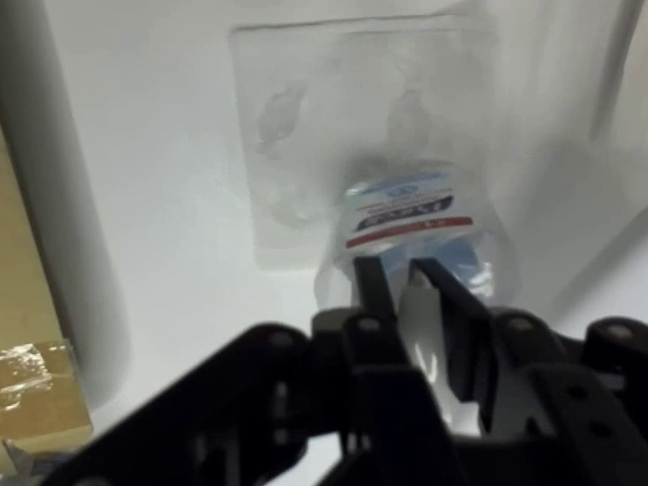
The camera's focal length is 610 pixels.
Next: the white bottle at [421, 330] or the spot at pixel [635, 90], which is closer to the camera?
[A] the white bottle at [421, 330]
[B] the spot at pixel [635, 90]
[A]

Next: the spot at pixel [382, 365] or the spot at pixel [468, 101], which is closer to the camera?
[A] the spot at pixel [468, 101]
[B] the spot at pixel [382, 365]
[B]

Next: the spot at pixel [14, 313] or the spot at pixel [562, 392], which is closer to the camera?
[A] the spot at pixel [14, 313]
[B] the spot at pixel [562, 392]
[B]

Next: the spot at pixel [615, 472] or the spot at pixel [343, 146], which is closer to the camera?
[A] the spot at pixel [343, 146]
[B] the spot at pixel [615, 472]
[B]

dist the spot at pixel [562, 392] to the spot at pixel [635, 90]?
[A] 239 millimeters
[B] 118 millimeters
[A]

